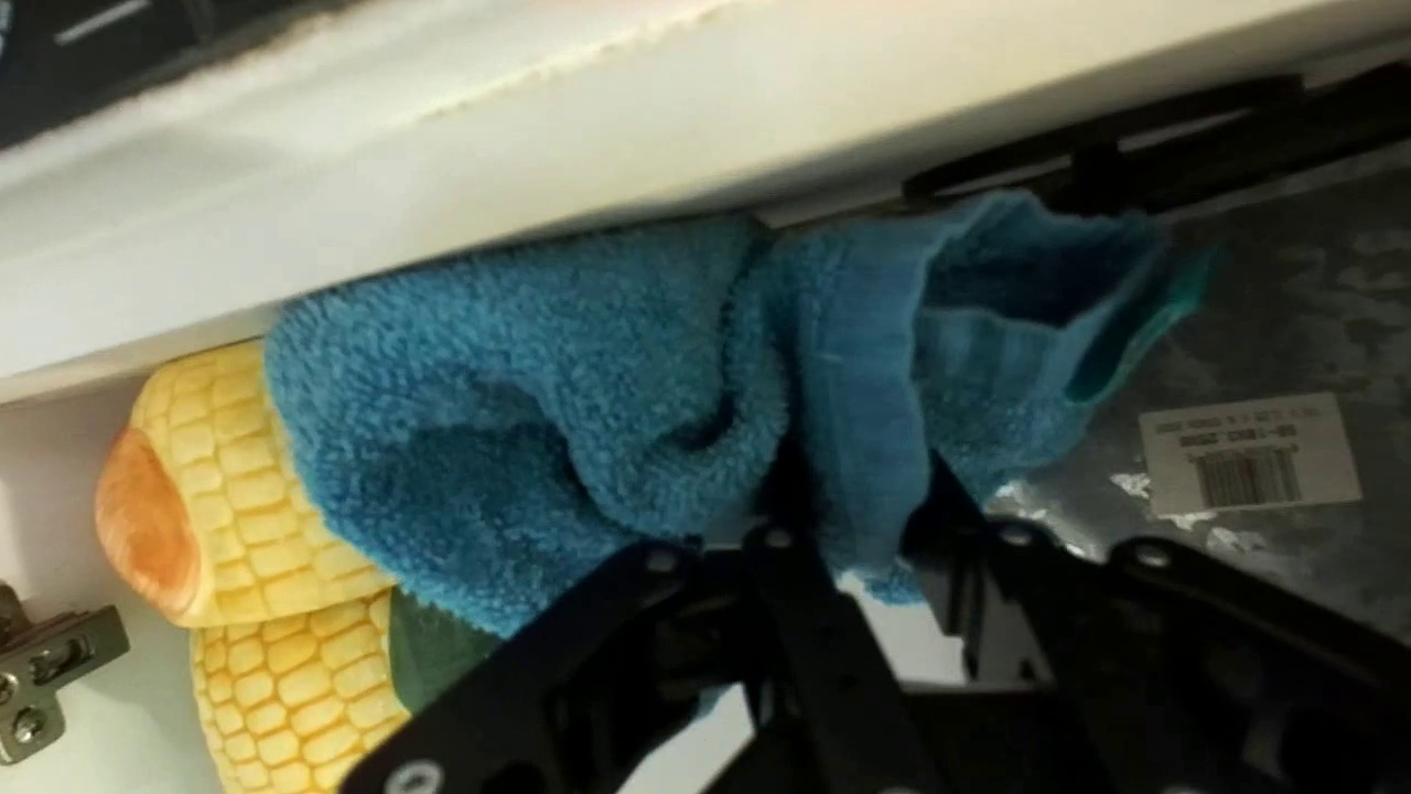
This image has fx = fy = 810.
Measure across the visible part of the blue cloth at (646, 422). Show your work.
Actual span ≈ 15.0 cm
Opposite edges: (293, 456), (1121, 377)
Span in pixels = √((1121 - 293)² + (456 - 377)²) = 832 px
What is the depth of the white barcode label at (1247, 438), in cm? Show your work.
Actual span ≈ 3.1 cm
Opposite edges: (1244, 401), (1255, 507)
Span in pixels = √((1255 - 1244)² + (507 - 401)²) = 107 px
Depth = focal length × actual span / span in pixels = 810 × 3.1 / 107 = 23.5 cm
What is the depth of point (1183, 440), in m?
0.24
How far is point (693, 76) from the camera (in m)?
0.10
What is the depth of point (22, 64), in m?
0.10
